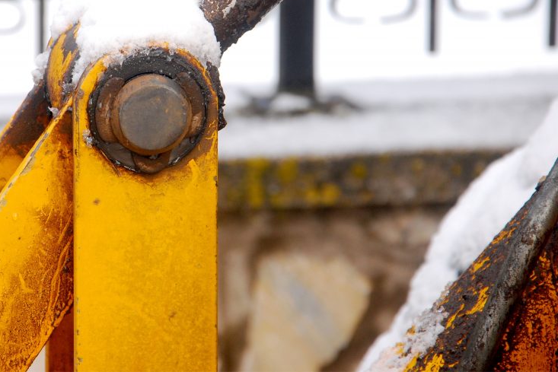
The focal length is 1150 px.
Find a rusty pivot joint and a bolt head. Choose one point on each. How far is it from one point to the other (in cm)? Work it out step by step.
Rusty pivot joint: pixel (152, 109), depth ≈ 70.7 cm
Bolt head: pixel (151, 114), depth ≈ 70.7 cm
Offset across the image ≈ 0.3 cm
Depth offset = 70.7 − 70.7 = 0.0 cm
Total distance = √(offset across the image² + depth offset²) = √(0.3² + 0.0²) = 0.3 cm
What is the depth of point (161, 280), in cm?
73.5
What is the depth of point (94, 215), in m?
0.72
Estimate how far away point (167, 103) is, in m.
0.71
